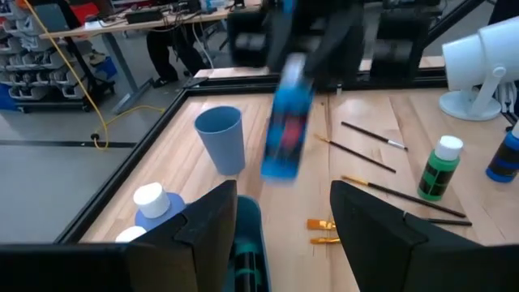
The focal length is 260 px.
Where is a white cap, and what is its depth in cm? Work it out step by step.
Location: (152, 202)
Endpoints: (144, 186), (159, 216)
Span in pixels = sqrt((159 - 144)^2 + (216 - 186)^2) = 34 px
Actual span: about 3.2 cm
Distance = focal length * actual span / span in pixels = 260 * 3.2 / 34 = 24.5 cm
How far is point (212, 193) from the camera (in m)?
0.09
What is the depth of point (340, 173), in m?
0.45
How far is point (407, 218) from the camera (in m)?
0.07
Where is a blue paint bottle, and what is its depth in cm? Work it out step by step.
Location: (294, 92)
Endpoints: (271, 114), (307, 121)
Span in pixels = sqrt((307 - 271)^2 + (121 - 114)^2) = 37 px
Actual span: about 3.0 cm
Distance = focal length * actual span / span in pixels = 260 * 3.0 / 37 = 21.1 cm
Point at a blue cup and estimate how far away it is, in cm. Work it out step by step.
Location: (219, 122)
Endpoints: (217, 107), (222, 174)
Span in pixels = sqrt((222 - 217)^2 + (174 - 107)^2) = 67 px
Actual span: about 12.2 cm
Distance = focal length * actual span / span in pixels = 260 * 12.2 / 67 = 47.3 cm
